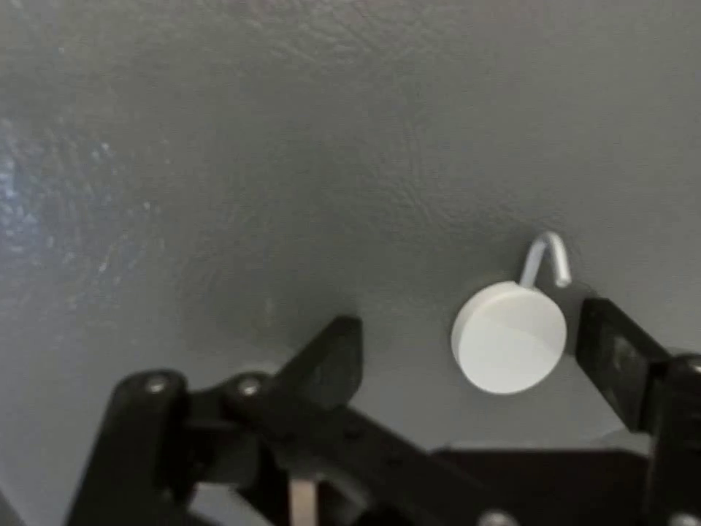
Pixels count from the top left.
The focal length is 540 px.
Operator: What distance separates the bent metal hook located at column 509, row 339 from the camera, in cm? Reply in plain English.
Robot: The camera is separated from the bent metal hook located at column 509, row 339 by 15.3 cm.
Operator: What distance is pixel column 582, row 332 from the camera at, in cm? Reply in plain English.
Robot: The estimated depth of pixel column 582, row 332 from the camera is 15.1 cm.
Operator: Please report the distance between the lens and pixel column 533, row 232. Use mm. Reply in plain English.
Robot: From where the picture was taken, pixel column 533, row 232 is about 150 mm away.
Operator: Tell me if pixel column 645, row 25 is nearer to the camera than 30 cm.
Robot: yes
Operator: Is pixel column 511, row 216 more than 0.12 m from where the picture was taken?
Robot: yes
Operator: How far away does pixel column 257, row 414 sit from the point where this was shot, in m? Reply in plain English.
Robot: Measured from the camera, pixel column 257, row 414 is 0.103 m away.
